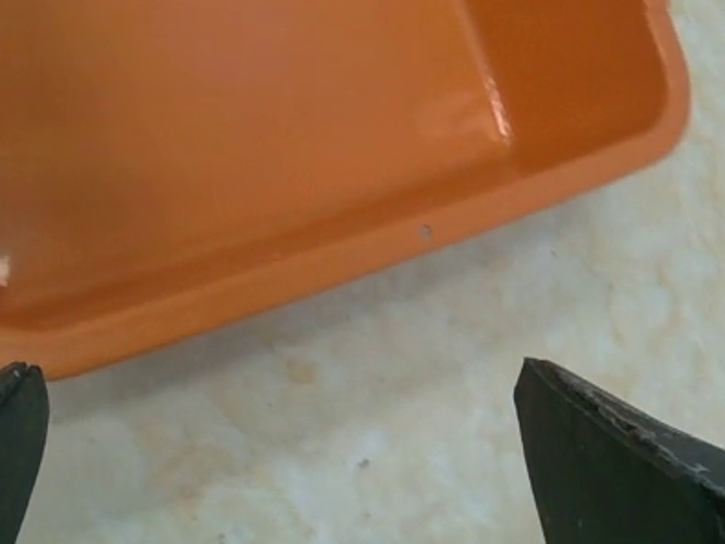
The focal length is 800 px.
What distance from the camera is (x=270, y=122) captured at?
40.9cm

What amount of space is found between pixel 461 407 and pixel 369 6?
0.756ft

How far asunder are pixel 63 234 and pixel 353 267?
0.463 feet

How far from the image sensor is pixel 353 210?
16.44 inches

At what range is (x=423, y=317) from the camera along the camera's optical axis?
43.8 cm

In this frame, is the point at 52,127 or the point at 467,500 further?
the point at 467,500

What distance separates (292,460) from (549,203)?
0.560ft

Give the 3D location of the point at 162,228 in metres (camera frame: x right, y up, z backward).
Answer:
(-0.095, 0.021, -0.371)

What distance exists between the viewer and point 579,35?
43.5 cm

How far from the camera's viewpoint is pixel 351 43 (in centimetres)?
44.2

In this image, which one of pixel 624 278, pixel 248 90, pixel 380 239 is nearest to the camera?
pixel 380 239

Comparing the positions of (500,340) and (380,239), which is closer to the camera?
(380,239)

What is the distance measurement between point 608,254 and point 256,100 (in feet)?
0.813

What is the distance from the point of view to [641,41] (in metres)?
0.411

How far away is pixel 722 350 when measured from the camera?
1.802ft

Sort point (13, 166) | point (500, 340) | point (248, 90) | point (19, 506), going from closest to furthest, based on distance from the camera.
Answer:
point (19, 506)
point (13, 166)
point (248, 90)
point (500, 340)

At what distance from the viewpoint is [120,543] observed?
1.114ft

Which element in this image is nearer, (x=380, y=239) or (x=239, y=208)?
(x=380, y=239)

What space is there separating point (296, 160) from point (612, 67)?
0.566 ft

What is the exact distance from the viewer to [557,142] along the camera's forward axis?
1.480 ft

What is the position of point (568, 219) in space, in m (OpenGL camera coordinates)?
(0.126, 0.032, -0.503)

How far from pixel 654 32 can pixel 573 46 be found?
0.045 m

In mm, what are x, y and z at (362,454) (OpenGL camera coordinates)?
(-1, -93, -405)
